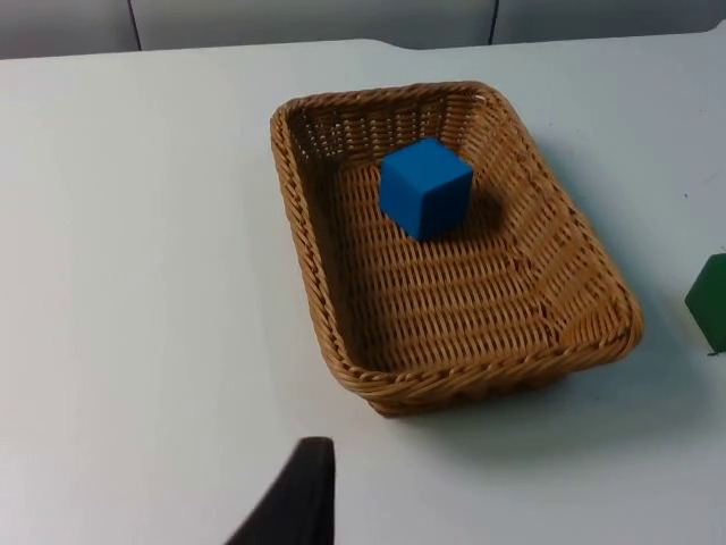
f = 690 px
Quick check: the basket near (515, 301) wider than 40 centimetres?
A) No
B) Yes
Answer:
A)
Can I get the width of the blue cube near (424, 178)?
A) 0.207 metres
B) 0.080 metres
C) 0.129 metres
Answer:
B)
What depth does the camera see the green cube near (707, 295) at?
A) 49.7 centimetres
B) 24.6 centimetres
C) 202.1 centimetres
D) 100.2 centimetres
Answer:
A)
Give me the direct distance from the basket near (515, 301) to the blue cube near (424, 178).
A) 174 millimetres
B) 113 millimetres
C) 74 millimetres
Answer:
B)
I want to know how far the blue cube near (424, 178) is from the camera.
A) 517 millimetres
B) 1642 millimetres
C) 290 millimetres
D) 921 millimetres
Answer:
A)
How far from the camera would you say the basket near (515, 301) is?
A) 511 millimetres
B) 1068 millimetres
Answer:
A)
